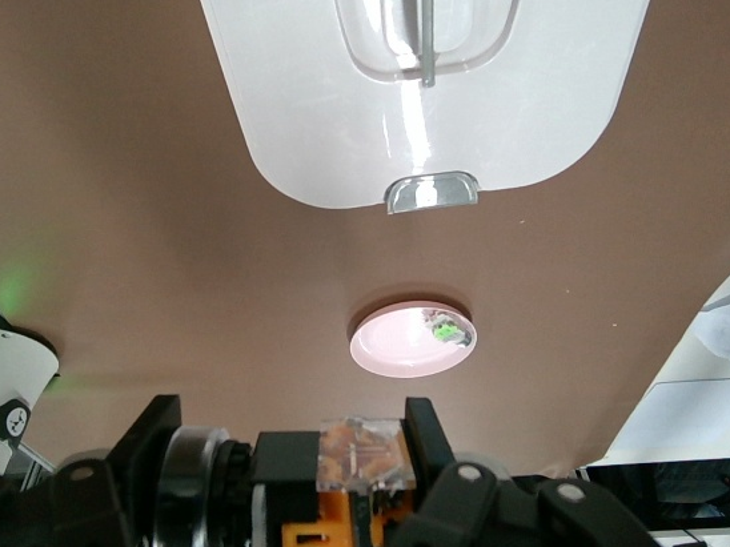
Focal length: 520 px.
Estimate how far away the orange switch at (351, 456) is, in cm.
13.3
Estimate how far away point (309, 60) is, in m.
0.292
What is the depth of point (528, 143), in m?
0.335
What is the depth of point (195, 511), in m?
0.118
